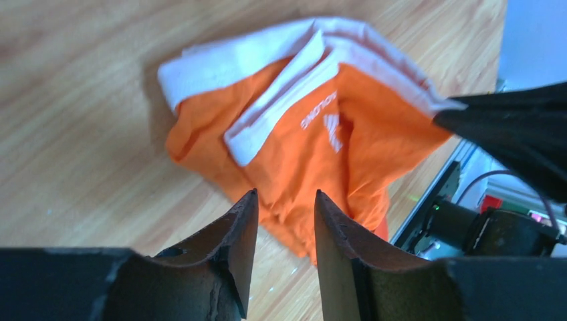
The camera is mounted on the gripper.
* **measured fingertip distance to the underwear seen at (303, 103) (inches):** 2.6
